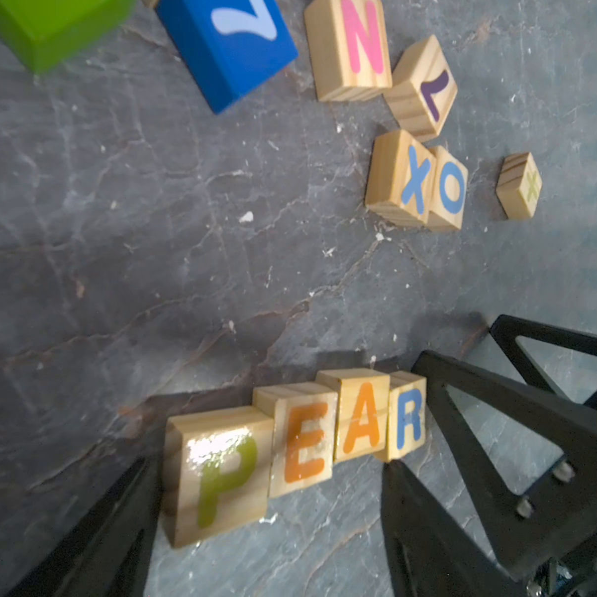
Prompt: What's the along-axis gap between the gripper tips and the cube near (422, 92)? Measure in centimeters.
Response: about 10.3 centimeters

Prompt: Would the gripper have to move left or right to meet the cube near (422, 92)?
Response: right

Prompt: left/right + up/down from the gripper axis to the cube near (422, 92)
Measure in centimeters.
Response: 6.8 centimeters right, 9.5 centimeters up

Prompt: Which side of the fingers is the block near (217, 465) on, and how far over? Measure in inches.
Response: 0.5 inches left

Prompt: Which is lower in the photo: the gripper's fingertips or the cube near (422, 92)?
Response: the gripper's fingertips

